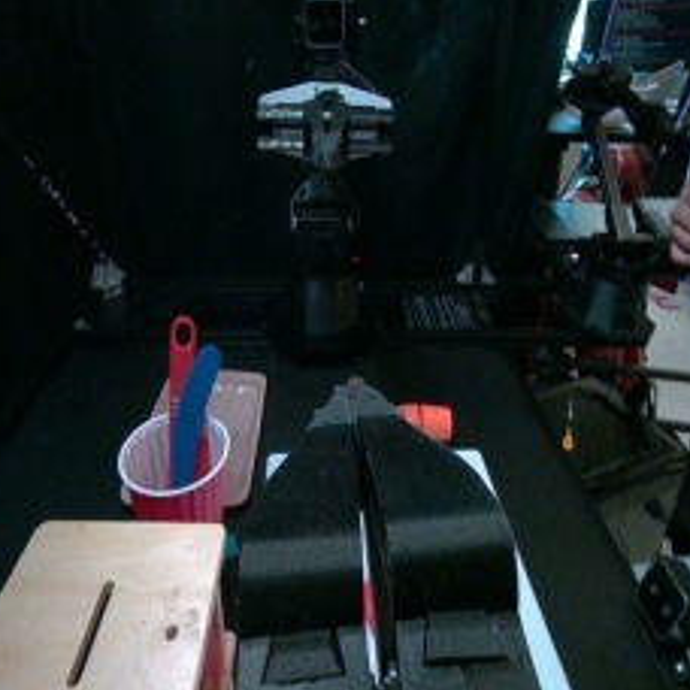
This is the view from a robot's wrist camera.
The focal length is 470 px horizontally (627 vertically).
Distance from camera: which is greater, the surface at 352,313 or the surface at 479,455?
surface at 352,313
how far away is the surface at 534,624 from the surface at 307,240
Give it in m. Number only.
0.433
closer to camera: the surface at 543,652 or the surface at 292,167?
surface at 543,652
Is the surface at 295,425 or the surface at 534,624 the nearer one?
surface at 534,624
Distance from camera to the surface at 307,240: does it exceed 0.3 m? (Y/N)
Y.
How far is the surface at 479,455 to the surface at 352,313 in m? Number only.
0.247
